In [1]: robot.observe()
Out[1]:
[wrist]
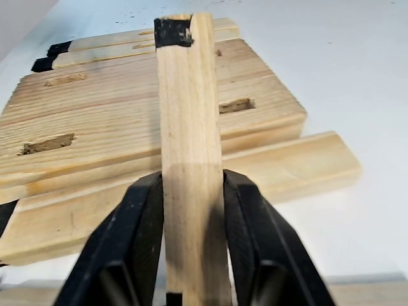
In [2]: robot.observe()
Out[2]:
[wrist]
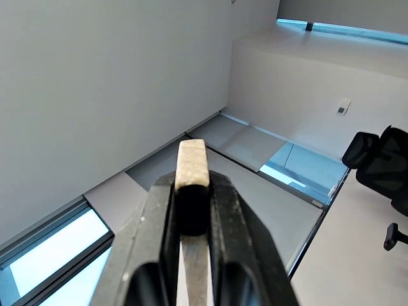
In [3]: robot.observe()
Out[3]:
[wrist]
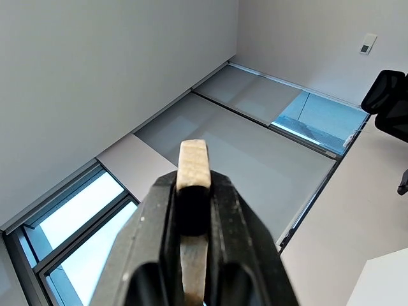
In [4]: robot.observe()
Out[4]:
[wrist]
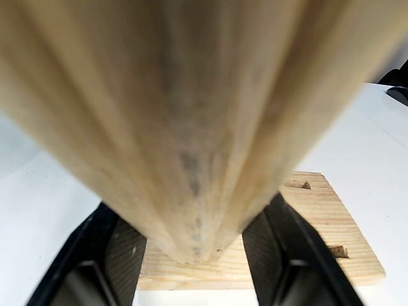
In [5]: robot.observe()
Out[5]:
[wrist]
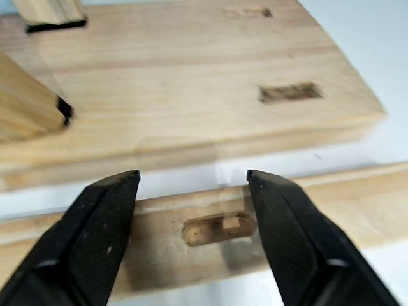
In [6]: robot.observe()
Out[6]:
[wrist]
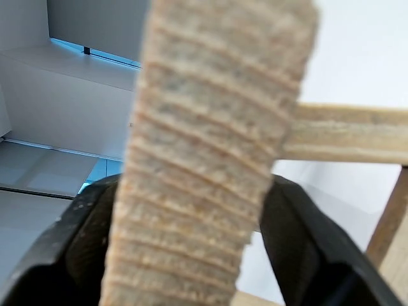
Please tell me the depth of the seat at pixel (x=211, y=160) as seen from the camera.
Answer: Approximately 5.5 cm
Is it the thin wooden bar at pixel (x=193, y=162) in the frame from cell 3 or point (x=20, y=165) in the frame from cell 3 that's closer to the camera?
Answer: The thin wooden bar at pixel (x=193, y=162) in the frame from cell 3
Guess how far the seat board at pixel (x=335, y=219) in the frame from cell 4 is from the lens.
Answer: Approximately 16.1 cm
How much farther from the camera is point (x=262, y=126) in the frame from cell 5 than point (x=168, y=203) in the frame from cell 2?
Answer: 5.0 cm
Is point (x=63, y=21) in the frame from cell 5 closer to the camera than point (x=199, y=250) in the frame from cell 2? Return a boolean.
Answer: False
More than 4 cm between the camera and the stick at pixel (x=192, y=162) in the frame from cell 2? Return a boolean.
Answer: True
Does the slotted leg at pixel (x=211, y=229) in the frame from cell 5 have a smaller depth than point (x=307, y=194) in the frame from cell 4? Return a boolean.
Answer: True
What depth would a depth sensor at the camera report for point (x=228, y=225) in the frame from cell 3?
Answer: Approximately 6.0 cm
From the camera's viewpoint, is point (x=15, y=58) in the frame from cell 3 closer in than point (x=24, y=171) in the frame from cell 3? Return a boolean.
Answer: True
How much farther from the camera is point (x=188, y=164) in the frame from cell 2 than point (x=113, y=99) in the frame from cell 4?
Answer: 3.9 cm
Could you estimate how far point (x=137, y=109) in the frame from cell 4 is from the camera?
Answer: Approximately 4.3 cm
